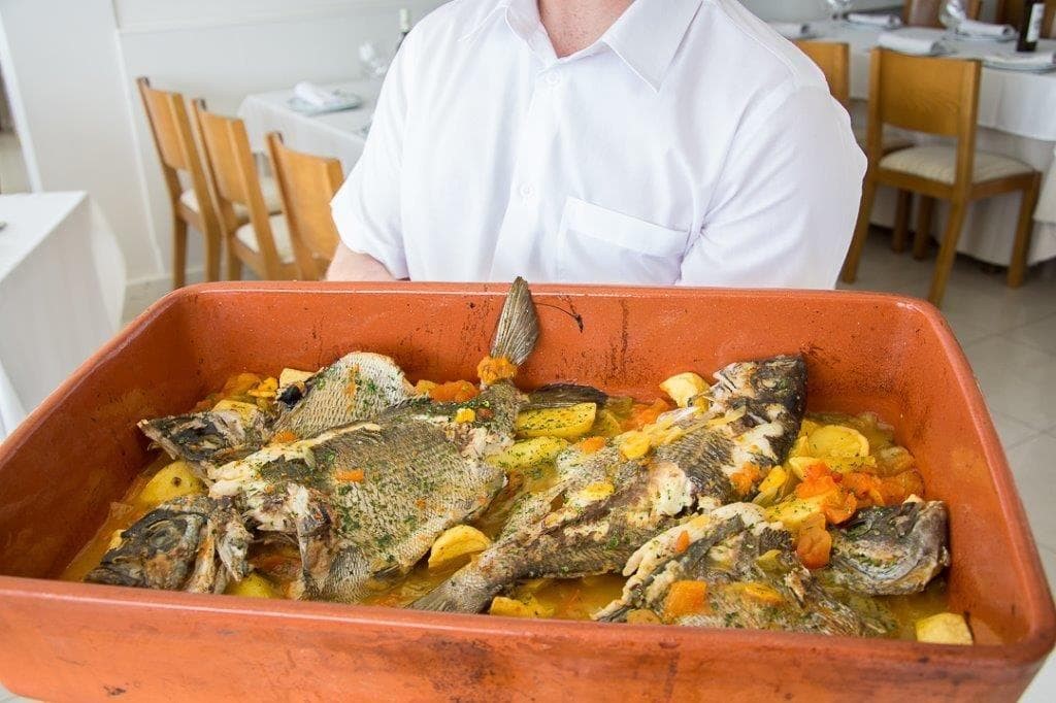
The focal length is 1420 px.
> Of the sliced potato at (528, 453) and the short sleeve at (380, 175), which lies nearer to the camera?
the sliced potato
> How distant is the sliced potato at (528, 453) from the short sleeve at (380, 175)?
around 0.422 meters
